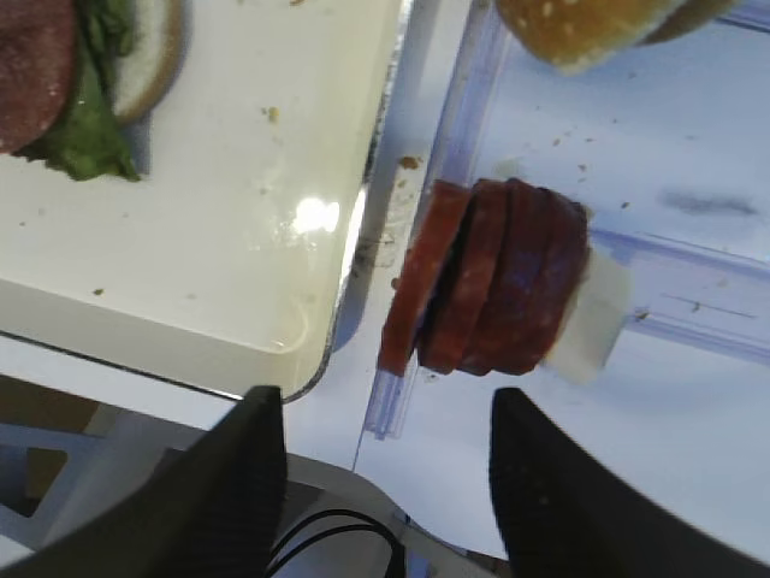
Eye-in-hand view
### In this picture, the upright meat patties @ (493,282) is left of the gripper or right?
Right

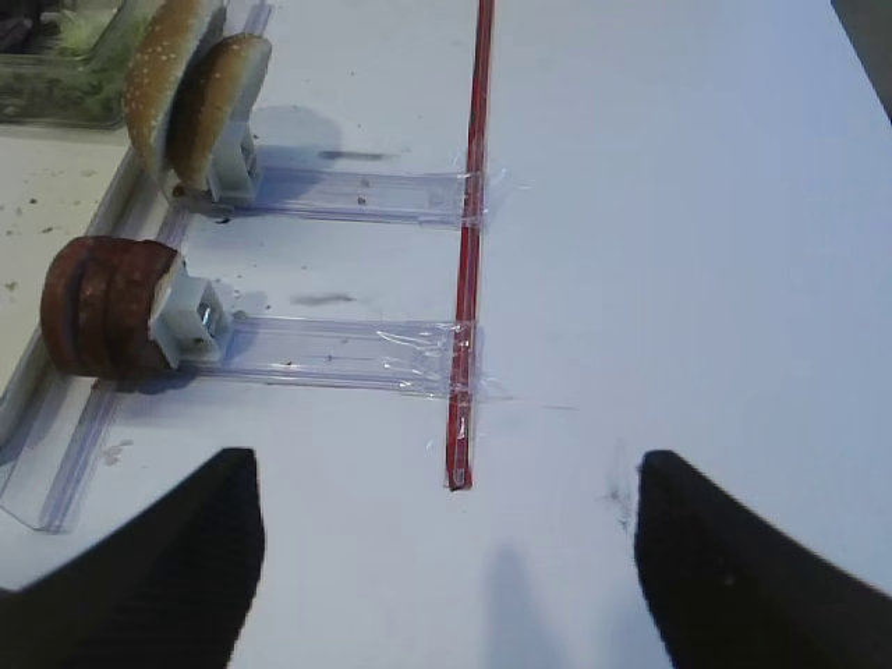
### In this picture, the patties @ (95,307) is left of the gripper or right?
Left

